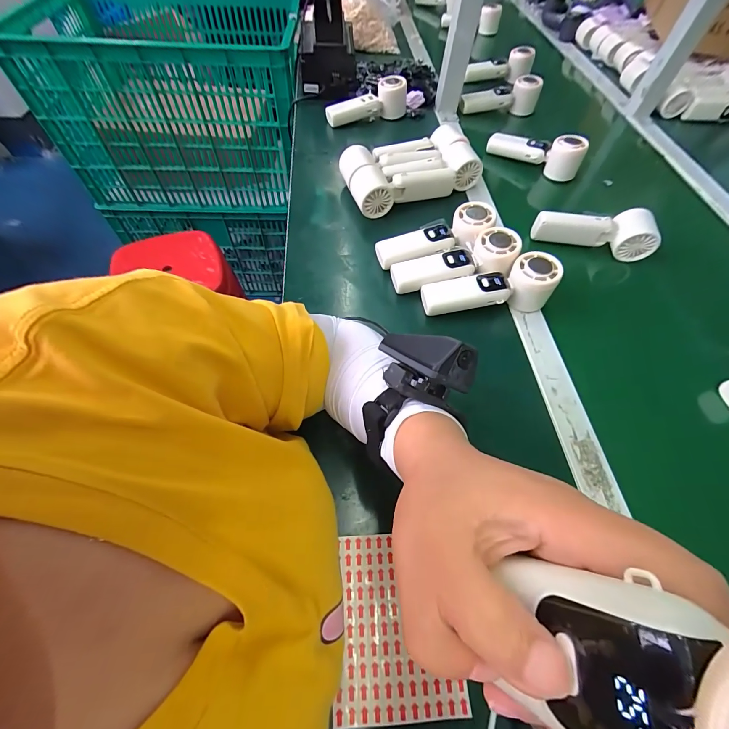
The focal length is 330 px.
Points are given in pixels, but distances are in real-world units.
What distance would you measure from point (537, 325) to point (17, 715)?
19.61 inches

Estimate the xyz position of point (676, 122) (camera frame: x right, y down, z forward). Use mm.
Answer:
(702, -545, 750)

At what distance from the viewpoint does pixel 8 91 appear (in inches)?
62.94

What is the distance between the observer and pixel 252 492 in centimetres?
20.0

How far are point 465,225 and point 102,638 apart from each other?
50.1cm

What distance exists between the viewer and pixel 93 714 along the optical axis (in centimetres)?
12.9

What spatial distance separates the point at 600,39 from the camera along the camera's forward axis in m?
0.87

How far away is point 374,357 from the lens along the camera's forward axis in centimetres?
27.1

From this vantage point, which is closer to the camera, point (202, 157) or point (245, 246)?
point (202, 157)

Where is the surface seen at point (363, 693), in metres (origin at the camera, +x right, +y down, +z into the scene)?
(-0.001, 0.242, 0.245)

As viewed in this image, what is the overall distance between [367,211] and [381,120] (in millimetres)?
328

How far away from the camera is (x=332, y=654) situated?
0.726ft

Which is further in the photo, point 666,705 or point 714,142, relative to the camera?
point 714,142

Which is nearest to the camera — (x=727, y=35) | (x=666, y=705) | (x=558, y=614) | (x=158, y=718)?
(x=666, y=705)

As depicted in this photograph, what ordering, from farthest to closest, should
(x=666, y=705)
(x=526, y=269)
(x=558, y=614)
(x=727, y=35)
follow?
(x=727, y=35) → (x=526, y=269) → (x=558, y=614) → (x=666, y=705)

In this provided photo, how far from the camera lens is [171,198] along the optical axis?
1052 mm

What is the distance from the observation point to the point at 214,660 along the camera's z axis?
16.7 centimetres

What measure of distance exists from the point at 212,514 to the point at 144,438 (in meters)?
0.05

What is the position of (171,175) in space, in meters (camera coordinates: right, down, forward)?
(-0.567, -0.554, 0.980)

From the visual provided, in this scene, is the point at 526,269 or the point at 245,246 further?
the point at 245,246

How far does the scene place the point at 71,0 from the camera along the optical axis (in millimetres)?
934

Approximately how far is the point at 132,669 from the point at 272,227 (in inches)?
46.56

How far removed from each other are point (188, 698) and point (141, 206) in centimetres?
129.6
